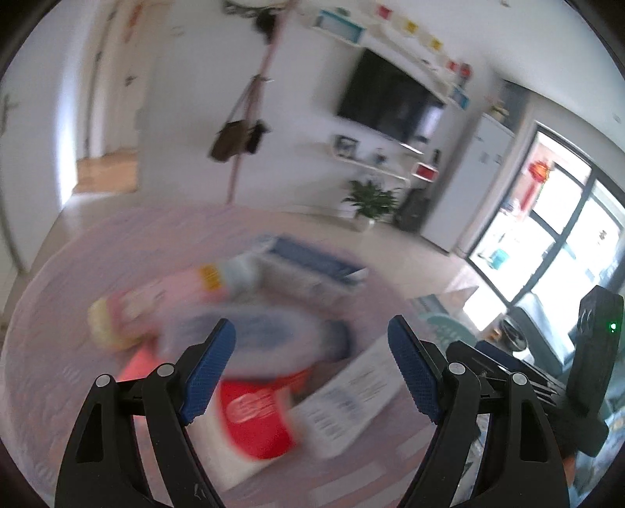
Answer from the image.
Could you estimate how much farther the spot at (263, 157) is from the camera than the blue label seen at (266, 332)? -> 1.41m
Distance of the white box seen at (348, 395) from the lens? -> 0.17m
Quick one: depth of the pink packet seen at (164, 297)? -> 0.17m
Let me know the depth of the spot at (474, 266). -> 2.65m
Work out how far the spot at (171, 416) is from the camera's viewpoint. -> 0.05m
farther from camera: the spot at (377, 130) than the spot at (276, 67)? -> yes
